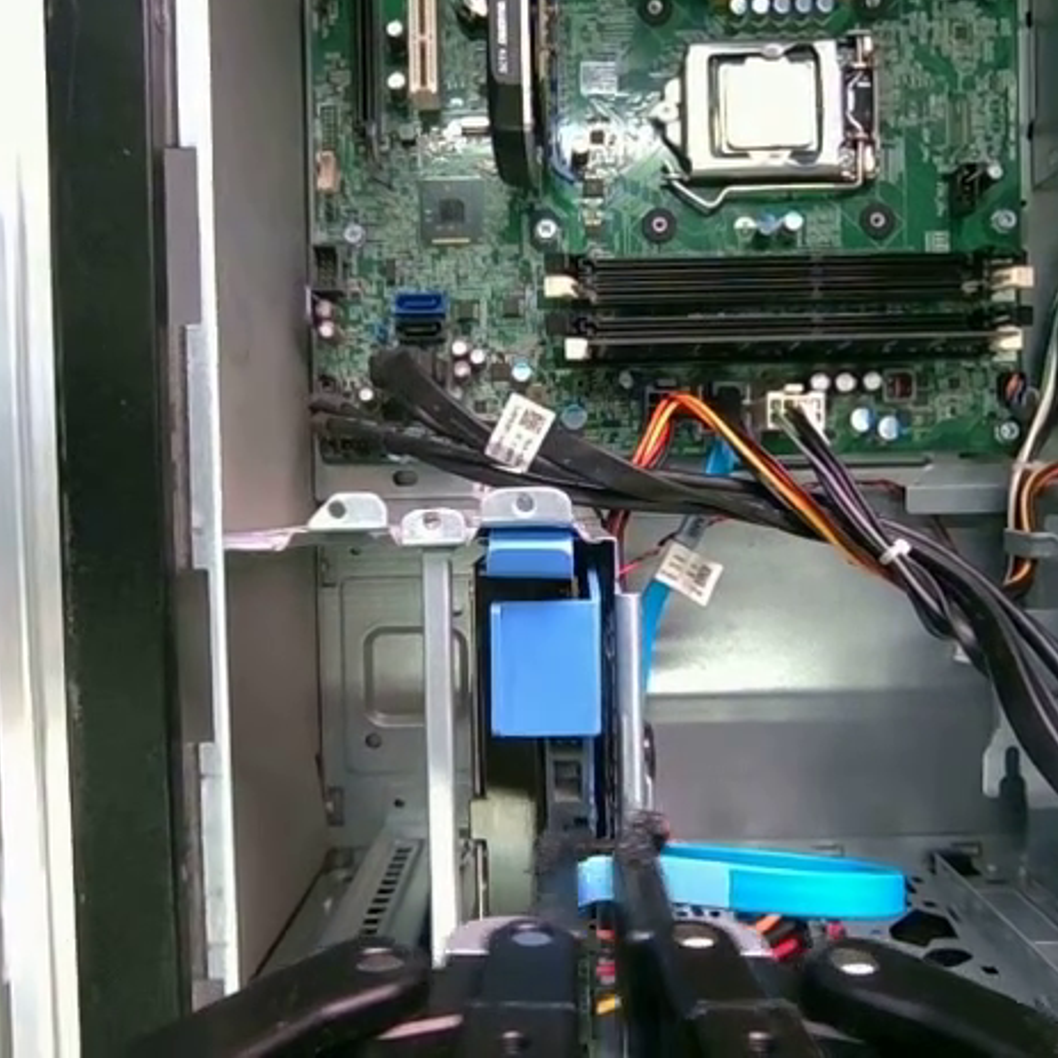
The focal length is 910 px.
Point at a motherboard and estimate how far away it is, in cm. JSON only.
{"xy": [615, 183], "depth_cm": 31.1}
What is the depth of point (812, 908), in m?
0.175
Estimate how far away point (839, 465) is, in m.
0.266
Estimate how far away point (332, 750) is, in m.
0.328
